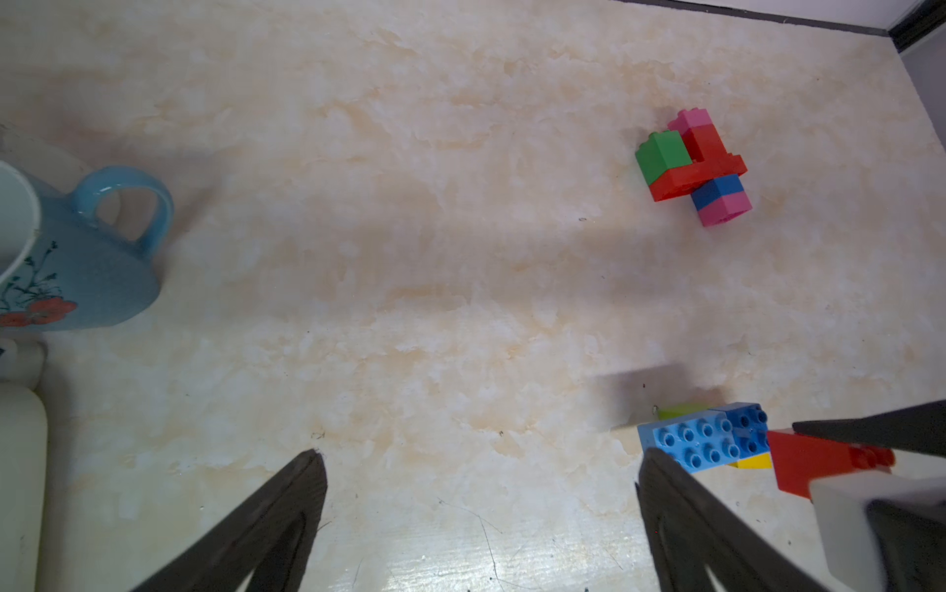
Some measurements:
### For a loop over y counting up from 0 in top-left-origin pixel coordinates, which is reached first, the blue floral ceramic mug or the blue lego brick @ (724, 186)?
The blue lego brick

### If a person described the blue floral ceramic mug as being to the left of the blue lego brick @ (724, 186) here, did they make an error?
No

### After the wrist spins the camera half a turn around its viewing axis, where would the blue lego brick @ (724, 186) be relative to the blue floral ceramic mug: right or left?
Left

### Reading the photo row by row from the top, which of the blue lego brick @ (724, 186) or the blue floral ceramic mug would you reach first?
The blue lego brick

